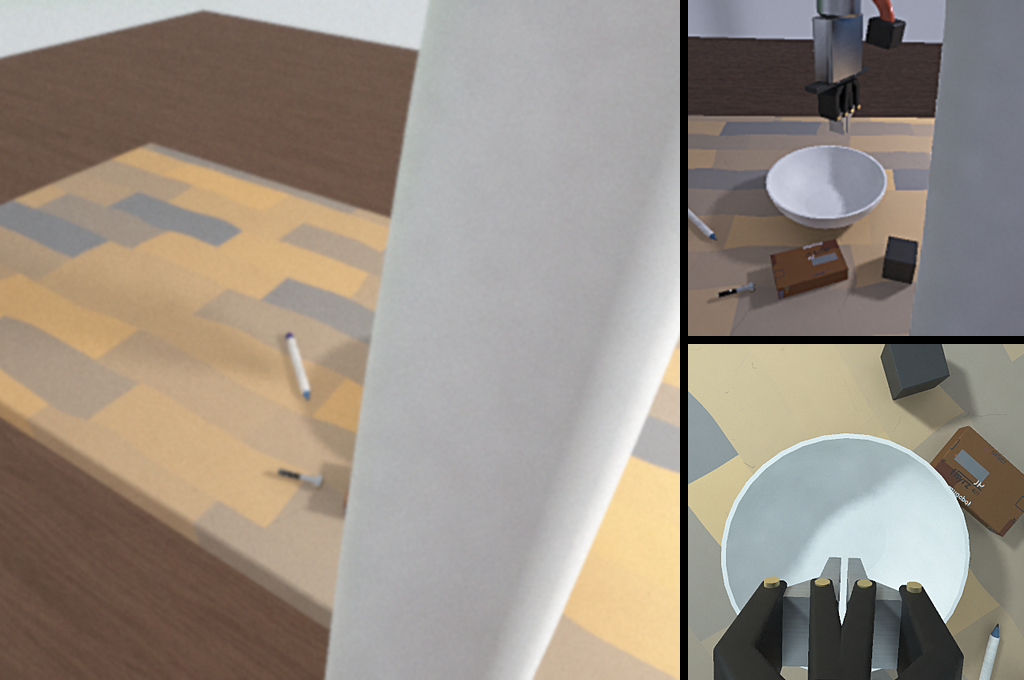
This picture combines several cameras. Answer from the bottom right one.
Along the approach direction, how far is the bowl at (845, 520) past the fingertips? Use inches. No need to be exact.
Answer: About 5 inches.
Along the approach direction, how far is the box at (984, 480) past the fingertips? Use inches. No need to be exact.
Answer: About 5 inches.
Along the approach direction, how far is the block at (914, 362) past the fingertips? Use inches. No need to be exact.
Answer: About 4 inches.
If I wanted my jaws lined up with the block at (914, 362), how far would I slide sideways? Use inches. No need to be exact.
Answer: 2 inches to the right.
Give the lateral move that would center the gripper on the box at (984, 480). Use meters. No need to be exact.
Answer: 0.11 meters to the right.
